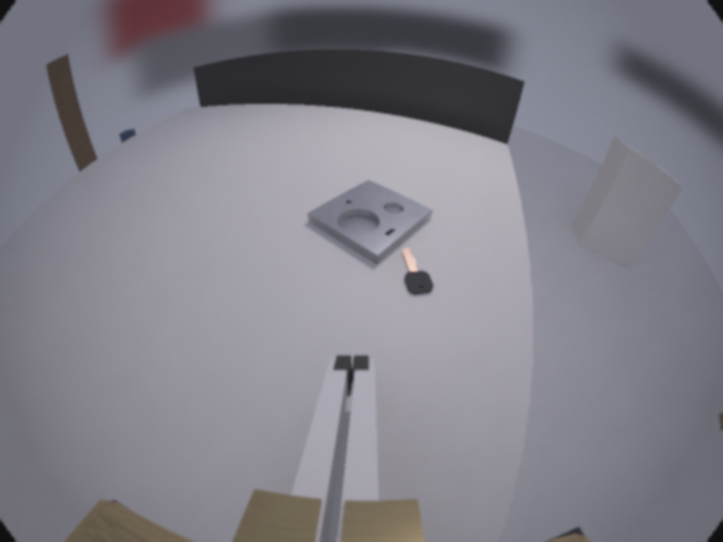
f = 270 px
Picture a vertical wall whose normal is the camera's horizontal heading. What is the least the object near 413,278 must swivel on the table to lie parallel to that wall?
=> 81°
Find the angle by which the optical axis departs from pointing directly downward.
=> 42°
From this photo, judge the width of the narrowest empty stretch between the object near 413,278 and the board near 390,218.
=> 8 mm
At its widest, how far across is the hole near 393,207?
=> 22 mm
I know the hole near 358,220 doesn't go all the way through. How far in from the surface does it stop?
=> 9 mm
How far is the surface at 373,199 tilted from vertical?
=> 90°
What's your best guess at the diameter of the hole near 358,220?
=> 43 mm
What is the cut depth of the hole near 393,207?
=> 5 mm
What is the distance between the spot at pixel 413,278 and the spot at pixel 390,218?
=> 77 mm
